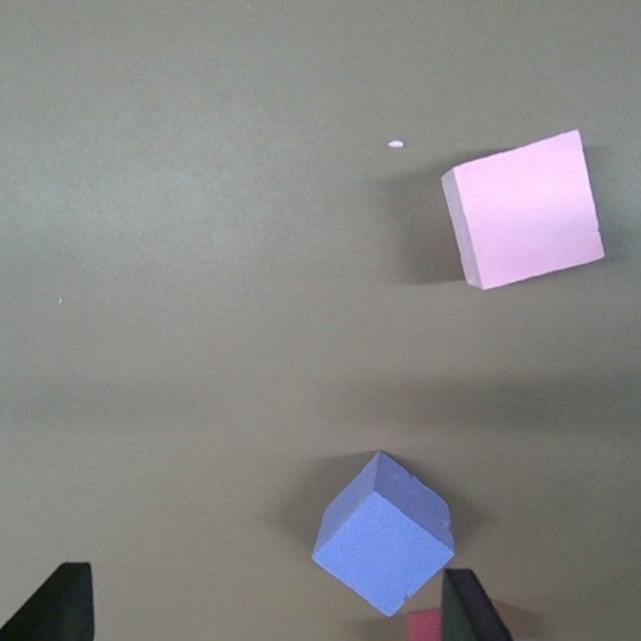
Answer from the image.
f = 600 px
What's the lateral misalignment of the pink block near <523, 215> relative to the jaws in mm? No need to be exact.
Right by 115 mm.

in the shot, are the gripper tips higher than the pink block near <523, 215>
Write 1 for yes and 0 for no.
0.

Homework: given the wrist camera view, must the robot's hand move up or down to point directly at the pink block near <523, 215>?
Up.

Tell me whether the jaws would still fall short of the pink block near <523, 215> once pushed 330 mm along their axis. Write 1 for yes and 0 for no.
0

